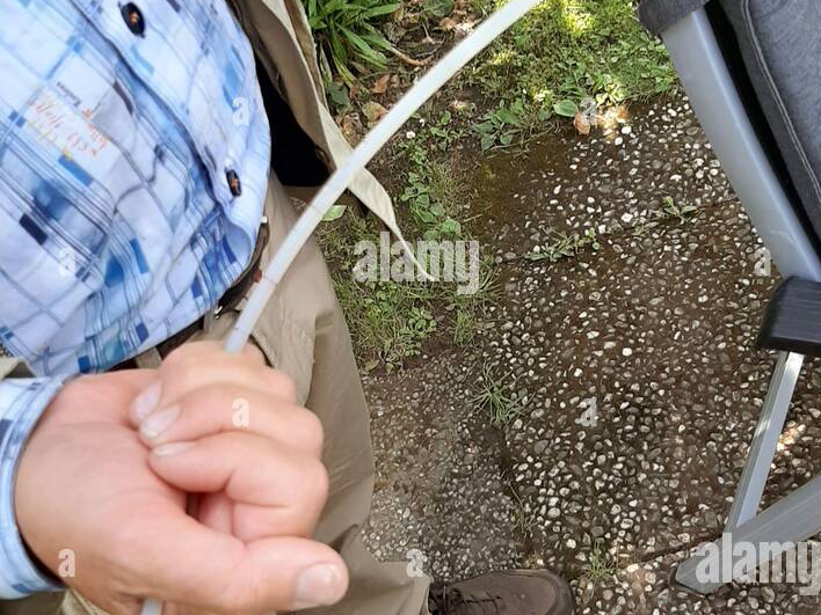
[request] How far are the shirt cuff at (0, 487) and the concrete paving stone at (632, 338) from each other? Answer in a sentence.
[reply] It comes to 0.984 m.
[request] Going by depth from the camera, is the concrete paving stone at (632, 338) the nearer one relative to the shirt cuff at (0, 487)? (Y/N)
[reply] N
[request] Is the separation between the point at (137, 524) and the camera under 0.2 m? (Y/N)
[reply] N
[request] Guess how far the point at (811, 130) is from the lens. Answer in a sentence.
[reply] I'd say 0.900 m.
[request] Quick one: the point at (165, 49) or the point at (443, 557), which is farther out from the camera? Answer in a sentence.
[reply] I think the point at (443, 557).
